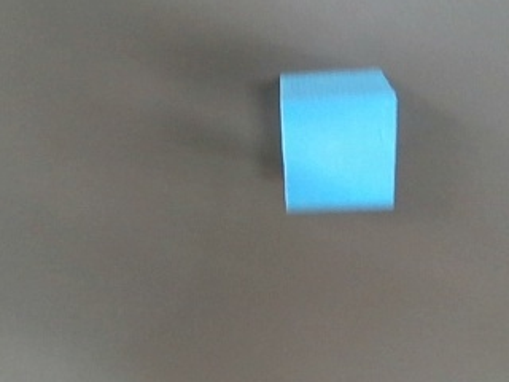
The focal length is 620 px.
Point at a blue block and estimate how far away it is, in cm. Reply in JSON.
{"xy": [339, 140], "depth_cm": 31.7}
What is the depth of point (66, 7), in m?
0.355
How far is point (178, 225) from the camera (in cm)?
41.3
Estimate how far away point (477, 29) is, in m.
0.344
